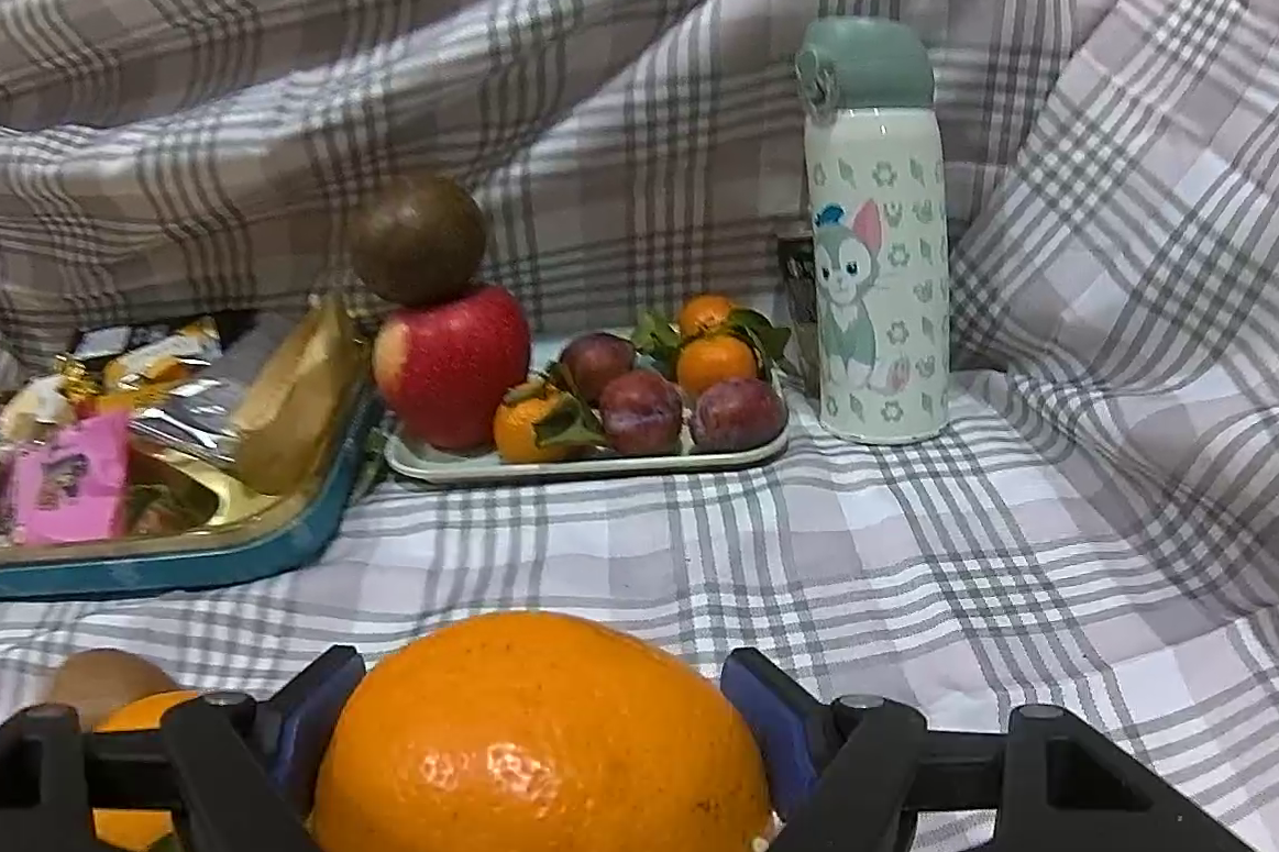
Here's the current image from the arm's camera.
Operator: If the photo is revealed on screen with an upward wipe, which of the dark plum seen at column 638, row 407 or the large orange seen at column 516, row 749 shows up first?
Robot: the large orange
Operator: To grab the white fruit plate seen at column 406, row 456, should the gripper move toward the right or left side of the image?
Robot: left
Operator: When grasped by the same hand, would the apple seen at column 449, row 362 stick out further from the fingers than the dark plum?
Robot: yes
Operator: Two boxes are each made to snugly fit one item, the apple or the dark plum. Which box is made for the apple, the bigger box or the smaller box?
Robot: the bigger box
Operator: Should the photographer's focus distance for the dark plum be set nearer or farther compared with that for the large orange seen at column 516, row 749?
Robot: farther
